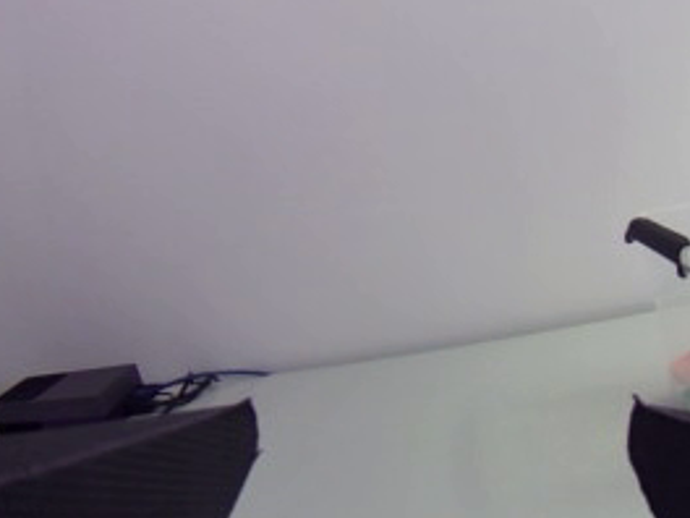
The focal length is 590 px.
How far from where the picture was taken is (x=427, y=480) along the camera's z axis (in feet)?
1.562

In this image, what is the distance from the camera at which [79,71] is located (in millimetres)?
777

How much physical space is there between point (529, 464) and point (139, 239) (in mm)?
611

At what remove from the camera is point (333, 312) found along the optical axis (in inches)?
31.31

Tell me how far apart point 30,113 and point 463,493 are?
80.1cm

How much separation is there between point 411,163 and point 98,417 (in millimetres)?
528

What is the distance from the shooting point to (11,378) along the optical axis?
0.930 metres

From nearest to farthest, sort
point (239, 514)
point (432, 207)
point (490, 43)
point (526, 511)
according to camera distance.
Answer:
point (526, 511) → point (239, 514) → point (490, 43) → point (432, 207)

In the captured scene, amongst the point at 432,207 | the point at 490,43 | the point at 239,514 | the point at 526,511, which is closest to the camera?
the point at 526,511

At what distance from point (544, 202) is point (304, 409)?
15.39 inches

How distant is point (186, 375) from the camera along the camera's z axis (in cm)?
81.4

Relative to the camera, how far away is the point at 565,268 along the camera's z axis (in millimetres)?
725

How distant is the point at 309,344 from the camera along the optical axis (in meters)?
0.811

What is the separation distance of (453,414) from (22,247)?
2.361 feet

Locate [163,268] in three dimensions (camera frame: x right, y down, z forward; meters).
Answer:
(-0.262, 0.013, 0.826)

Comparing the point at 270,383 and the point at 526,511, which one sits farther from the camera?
the point at 270,383

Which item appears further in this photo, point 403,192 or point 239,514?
point 403,192

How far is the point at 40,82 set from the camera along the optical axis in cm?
79.2

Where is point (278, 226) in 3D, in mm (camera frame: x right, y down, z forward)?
(-89, -43, 782)

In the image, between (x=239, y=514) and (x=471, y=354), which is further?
(x=471, y=354)

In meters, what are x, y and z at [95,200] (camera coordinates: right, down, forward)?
(-0.371, -0.086, 0.820)

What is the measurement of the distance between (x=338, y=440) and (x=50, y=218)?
1.883 ft

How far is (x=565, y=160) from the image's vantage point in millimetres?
697
